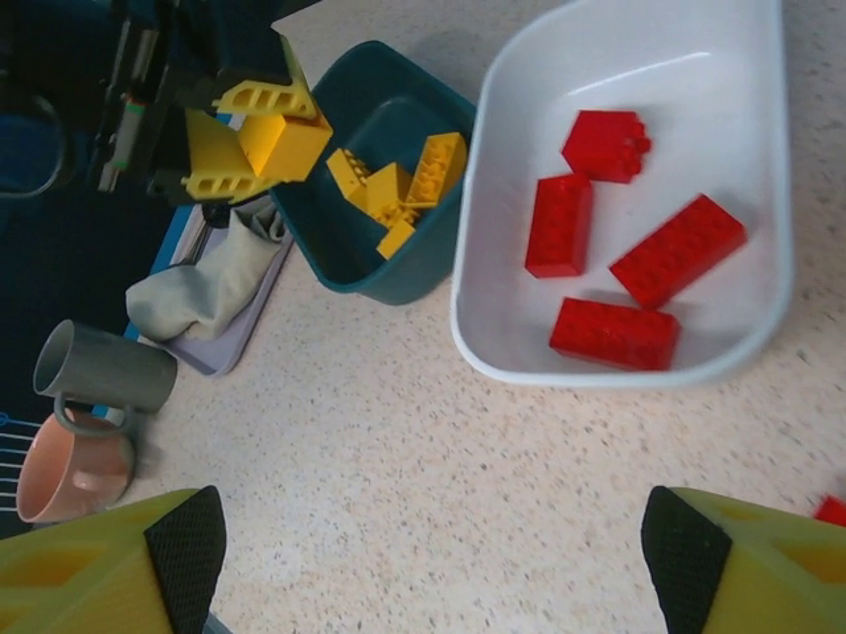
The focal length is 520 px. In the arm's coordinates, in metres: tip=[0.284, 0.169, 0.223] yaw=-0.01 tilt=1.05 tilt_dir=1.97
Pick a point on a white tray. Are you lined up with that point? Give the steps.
White tray: pixel (484, 263)
Going straight down, the gripper lands at: (682, 550)
Error right in the image ≈ -0.071 m
Error up in the image ≈ 0.163 m
Image right, in the arm's axes = (cos(yaw), sin(yaw)) = (cos(-0.01), sin(-0.01)) = (1.000, -0.010)
Image up, in the arm's axes = (-sin(yaw), cos(yaw)) = (0.010, 1.000)
Move = error right × image right + error up × image up = -0.071 × (1.000, -0.010) + 0.163 × (0.010, 1.000) = (-0.069, 0.164) m
New position = tip + move = (0.284, 0.169) + (-0.069, 0.164) = (0.215, 0.333) m
Length of the move = √((-0.069)² + 0.164²) = 0.178 m
Lined up (within 0.02 m)? 0.178 ≥ 0.02, so no
